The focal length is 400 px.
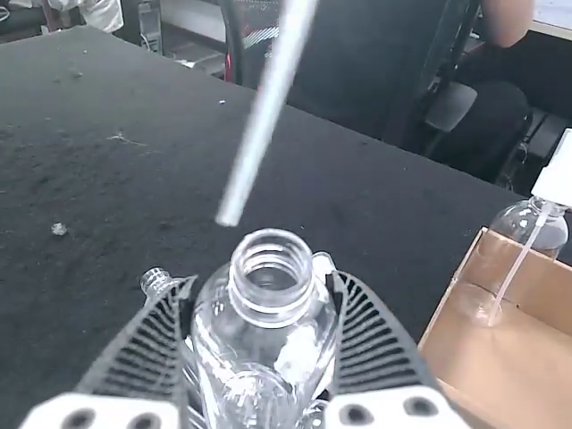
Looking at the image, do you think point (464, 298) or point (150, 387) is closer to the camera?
point (150, 387)

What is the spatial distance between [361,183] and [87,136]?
0.854 ft

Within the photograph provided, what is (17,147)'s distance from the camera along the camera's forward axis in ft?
1.191

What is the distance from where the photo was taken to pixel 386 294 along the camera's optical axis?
297mm

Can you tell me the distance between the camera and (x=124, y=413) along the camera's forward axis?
7.4cm

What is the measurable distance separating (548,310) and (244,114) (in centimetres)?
32.5

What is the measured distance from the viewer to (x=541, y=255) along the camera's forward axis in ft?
0.812

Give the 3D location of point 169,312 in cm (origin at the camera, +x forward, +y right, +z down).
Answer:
(11.0, -3.0, 2.7)

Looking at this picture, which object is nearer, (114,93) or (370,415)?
(370,415)

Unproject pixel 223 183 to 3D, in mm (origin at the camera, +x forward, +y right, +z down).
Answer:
(358, -49, -25)

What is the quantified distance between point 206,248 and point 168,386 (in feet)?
0.718

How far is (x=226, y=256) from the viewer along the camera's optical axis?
303 mm

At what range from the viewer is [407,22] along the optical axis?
21.96 inches

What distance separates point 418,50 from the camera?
0.568m

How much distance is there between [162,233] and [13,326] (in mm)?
109

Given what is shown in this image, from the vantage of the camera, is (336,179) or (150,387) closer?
(150,387)

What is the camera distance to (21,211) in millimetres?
306
